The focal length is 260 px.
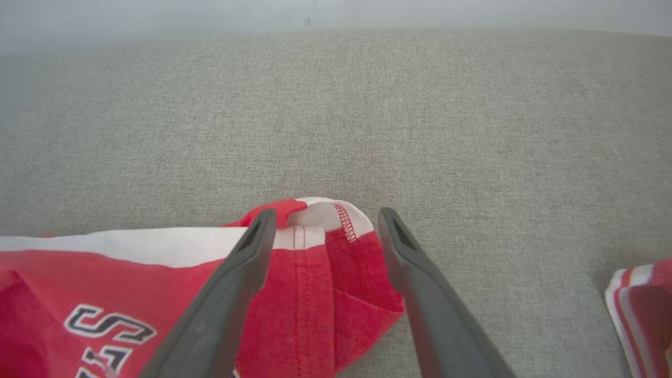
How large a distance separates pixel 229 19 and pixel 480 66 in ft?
1.11

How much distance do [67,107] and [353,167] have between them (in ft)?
0.84

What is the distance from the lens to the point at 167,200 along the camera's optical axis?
6.65 inches

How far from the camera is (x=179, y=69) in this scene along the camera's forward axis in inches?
8.81

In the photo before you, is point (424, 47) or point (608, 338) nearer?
point (608, 338)

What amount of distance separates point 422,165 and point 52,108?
0.32 m

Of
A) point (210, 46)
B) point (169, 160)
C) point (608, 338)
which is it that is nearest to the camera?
point (608, 338)

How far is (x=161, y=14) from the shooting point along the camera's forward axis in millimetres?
356

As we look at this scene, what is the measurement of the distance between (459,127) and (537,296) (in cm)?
11.3

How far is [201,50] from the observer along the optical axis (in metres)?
0.23

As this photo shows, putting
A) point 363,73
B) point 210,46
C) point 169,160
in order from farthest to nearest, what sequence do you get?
point 210,46 → point 363,73 → point 169,160

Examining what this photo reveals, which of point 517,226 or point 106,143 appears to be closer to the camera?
point 517,226

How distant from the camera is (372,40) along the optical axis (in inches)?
8.89

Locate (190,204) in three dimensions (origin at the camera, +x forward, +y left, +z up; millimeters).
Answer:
(167, 95, -12)

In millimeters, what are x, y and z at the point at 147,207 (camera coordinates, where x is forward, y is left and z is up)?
(168, 125, -14)

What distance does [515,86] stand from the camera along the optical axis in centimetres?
19.4

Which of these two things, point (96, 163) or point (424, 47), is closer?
point (96, 163)

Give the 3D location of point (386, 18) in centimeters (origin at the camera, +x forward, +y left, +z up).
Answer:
(33.4, -6.7, 22.1)

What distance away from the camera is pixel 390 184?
16.5cm

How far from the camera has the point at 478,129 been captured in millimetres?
178

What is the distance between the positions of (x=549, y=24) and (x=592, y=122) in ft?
0.76

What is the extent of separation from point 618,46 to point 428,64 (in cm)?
17.8

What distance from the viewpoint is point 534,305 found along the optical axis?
0.444 feet
